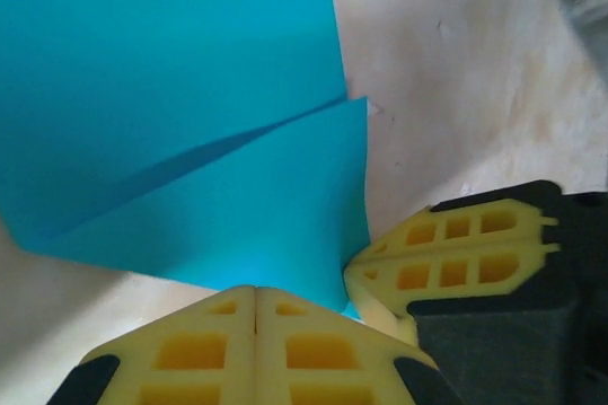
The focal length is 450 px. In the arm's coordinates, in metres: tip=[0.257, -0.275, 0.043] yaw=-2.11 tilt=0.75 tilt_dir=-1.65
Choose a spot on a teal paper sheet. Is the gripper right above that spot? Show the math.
Teal paper sheet: pixel (113, 31)
Going straight down, the gripper lands at: (191, 271)
Error right in the image ~ -0.019 m
Error up in the image ~ 0.059 m
Image right, in the arm's axes = (cos(yaw), sin(yaw)) = (cos(-2.11), sin(-2.11)) = (-0.513, -0.858)
Image up, in the arm's axes = (-sin(yaw), cos(yaw)) = (0.858, -0.513)
Move = error right * image right + error up * image up = -0.019 * (-0.513, -0.858) + 0.059 * (0.858, -0.513) = (0.060, -0.014) m
Goal = tip + move = (0.257, -0.275) + (0.060, -0.014) = (0.317, -0.289) m
Distance to move = sqrt(0.060**2 + (-0.014)**2) = 0.062 m
Lined up (within 0.02 m)? 0.062 >= 0.02, so no
